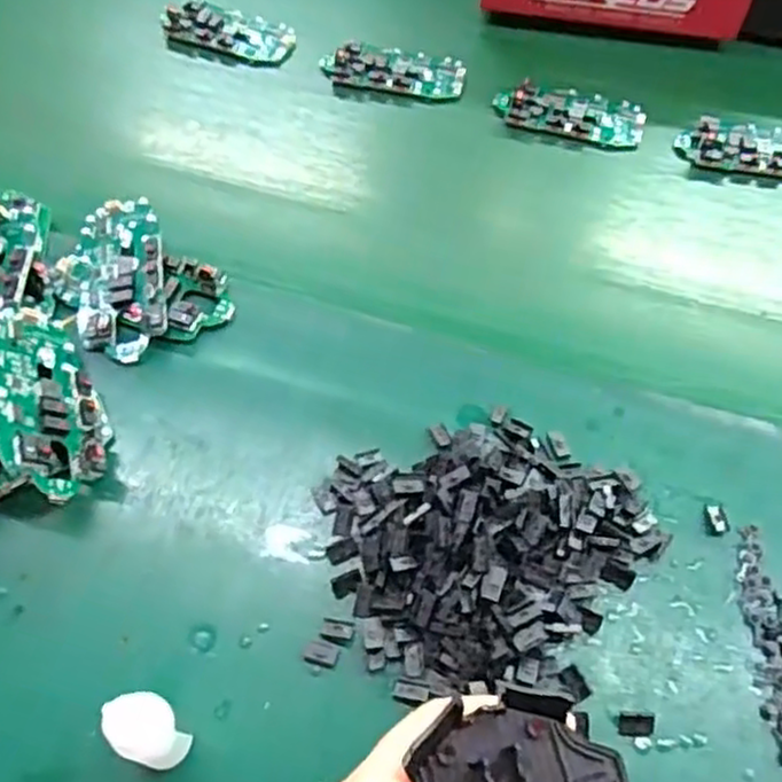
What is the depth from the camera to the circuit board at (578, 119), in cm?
52.6
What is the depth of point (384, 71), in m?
0.54
